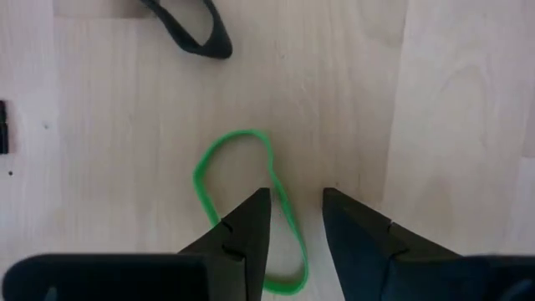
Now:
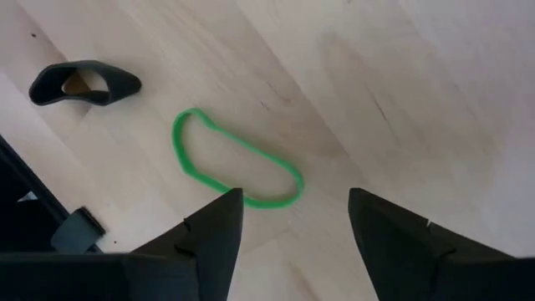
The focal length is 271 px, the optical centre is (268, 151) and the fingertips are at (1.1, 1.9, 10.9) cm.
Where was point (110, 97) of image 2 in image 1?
[198, 49]
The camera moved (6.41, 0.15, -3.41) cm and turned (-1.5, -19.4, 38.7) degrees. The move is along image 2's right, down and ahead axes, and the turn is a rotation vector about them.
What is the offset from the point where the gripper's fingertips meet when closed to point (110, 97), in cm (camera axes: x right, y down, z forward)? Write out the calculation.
Same point in image 1: (198, 49)
Lens distortion: small
With the camera's turn undone = (198, 49) rotated by (1.5, 19.4, -38.7) degrees = (237, 82)
Parallax in x = 237 − 110 = 127 px
Pixels from centre = 237 − 268 = -31 px
Depth = (focal length × move right − pixels from centre × move ahead) ÷ parallax = (271 × 6.41 − (-31) × (-3.41)) ÷ 127 = (1737.11 − 105.71) ÷ 127 = 1631.4 ÷ 127 = 12.8 cm
Right of the camera = (x − centre x) × depth ÷ focal length = (110 − 268) × 12.8 ÷ 271 = -7.5 cm
Down from the camera = (y − centre y) × depth ÷ focal length = (97 − 151) × 12.8 ÷ 271 = -2.6 cm
From the fingertips = (right, down, depth) − fingertips = (-7.5, -2.6, 12.8) − (1.1, 1.9, 10.9) = (-8.6, -4.5, 1.9) cm
Would closing now pinch that exact spot? no
